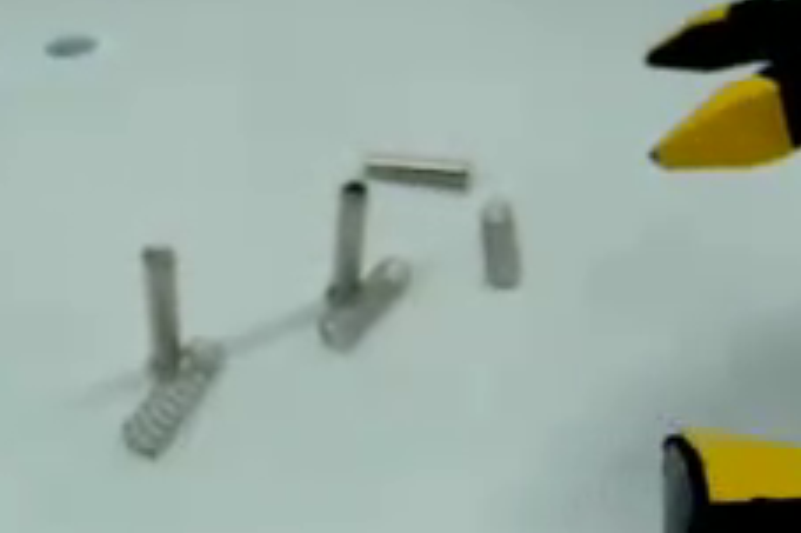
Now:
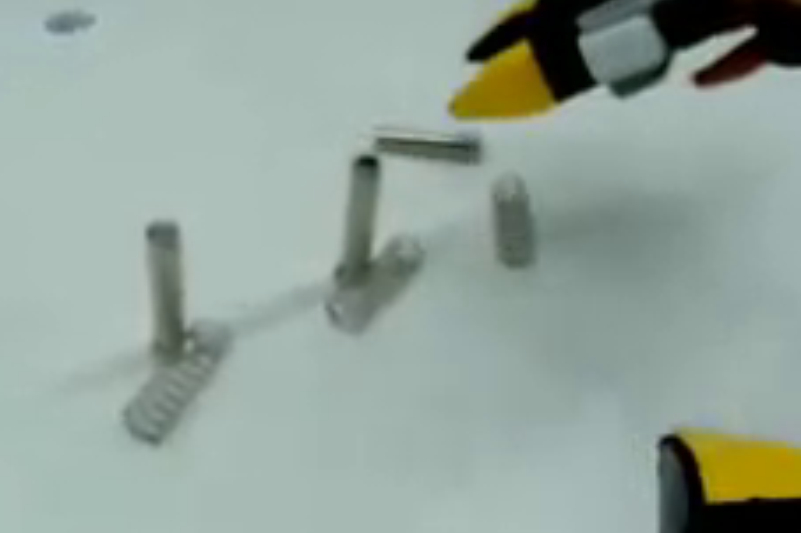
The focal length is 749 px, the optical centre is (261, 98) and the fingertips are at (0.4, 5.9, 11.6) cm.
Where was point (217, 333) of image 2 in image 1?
[211, 351]
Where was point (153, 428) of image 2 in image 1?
[151, 443]
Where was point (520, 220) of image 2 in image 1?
[506, 243]
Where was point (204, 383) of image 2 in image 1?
[198, 399]
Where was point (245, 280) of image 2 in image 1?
[239, 301]
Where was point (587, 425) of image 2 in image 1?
[574, 439]
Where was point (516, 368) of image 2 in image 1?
[503, 385]
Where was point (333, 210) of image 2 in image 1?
[323, 233]
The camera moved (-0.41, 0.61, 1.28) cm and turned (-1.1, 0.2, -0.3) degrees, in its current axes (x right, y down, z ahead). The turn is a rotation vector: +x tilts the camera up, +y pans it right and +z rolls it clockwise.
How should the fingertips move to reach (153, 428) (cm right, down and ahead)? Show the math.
Match in image 1: (151, 443)
Lens distortion: too large to triangulate
Depth ≈ 23.4 cm
Right of the camera ≈ -3.6 cm
Down from the camera ≈ 11.2 cm
Offset = (right, down, depth) − fingertips = (-3.6, 11.2, 23.4) − (0.4, 5.9, 11.6) = (-4.0, 5.3, 11.8) cm
Between the fingers? no
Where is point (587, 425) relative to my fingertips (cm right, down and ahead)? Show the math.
Match in image 1: (574, 439)
Lens distortion: too large to triangulate
Depth ≈ 23.5 cm
Right of the camera ≈ 11.8 cm
Down from the camera ≈ 11.9 cm
Offset = (right, down, depth) − fingertips = (11.8, 11.9, 23.5) − (0.4, 5.9, 11.6) = (11.4, 6.0, 11.9) cm
Between the fingers? no
